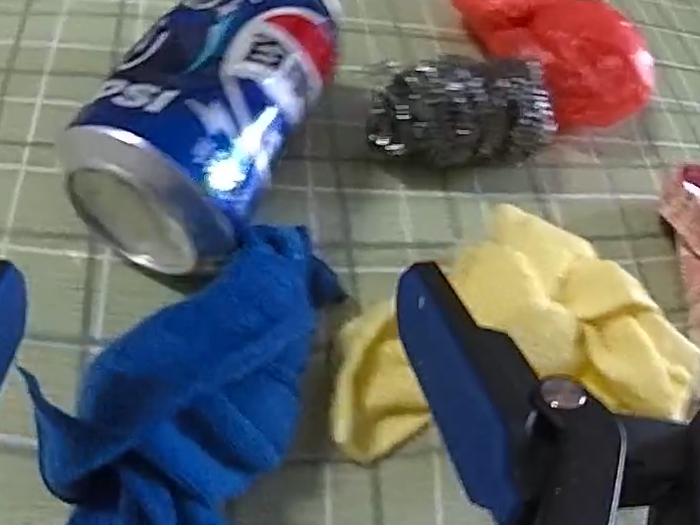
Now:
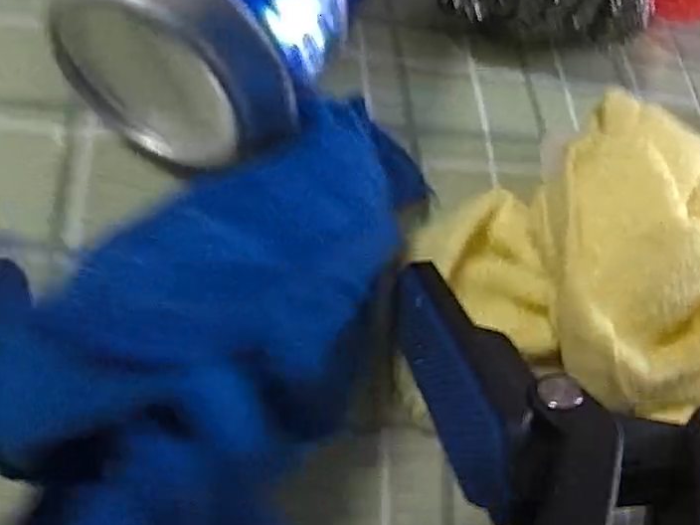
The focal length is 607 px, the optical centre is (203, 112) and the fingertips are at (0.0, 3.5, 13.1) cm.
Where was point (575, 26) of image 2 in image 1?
[484, 152]
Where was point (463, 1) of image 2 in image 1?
[389, 142]
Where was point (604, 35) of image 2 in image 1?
[511, 156]
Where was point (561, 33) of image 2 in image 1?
[474, 158]
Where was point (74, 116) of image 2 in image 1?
[89, 243]
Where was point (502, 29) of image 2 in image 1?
[424, 159]
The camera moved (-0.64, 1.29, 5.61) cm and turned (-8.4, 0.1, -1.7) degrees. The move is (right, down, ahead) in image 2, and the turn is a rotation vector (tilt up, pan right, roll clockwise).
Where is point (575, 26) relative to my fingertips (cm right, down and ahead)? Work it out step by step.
In image 1: (484, 152)
Lens distortion: too large to triangulate
Depth ≈ 15.6 cm
Right of the camera ≈ 11.1 cm
Down from the camera ≈ -2.6 cm
From the fingertips = (right, down, depth) - fingertips = (11.1, -2.6, 15.6) - (0.0, 3.5, 13.1) = (11.1, -6.1, 2.5) cm
Is that point where the fingertips would close? no
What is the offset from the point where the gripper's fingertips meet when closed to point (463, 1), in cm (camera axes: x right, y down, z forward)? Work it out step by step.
In image 1: (389, 142)
Lens distortion: too large to triangulate
Depth ≈ 16.0 cm
Right of the camera ≈ 7.4 cm
Down from the camera ≈ -3.2 cm
From the fingertips = (right, down, depth) - fingertips = (7.4, -3.2, 16.0) - (0.0, 3.5, 13.1) = (7.4, -6.7, 2.9) cm
Is that point where the fingertips would close? no
